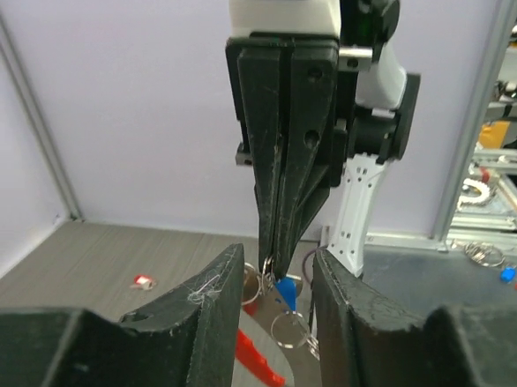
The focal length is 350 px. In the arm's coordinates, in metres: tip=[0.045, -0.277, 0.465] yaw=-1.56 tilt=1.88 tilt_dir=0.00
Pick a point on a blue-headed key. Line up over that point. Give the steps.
Blue-headed key: at (287, 291)
Spot straight below the gripper: below the image
Offset right in the image: about 0.004 m
Offset up in the image: about 0.025 m
Image right, in the arm's axes = (cos(yaw), sin(yaw)) = (cos(-1.56), sin(-1.56)) = (0.011, -1.000)
Image up, in the arm's axes = (-sin(yaw), cos(yaw)) = (1.000, 0.011)
Move = offset right * image right + offset up * image up = 0.004 * (0.011, -1.000) + 0.025 * (1.000, 0.011) = (0.025, -0.004) m
Target = tip + move = (0.045, -0.277) + (0.025, -0.004) = (0.070, -0.281) m
Length of the move = sqrt(0.025^2 + (-0.004)^2) = 0.025 m
Already lined up (within 0.02 m)? 0.025 >= 0.02, so no
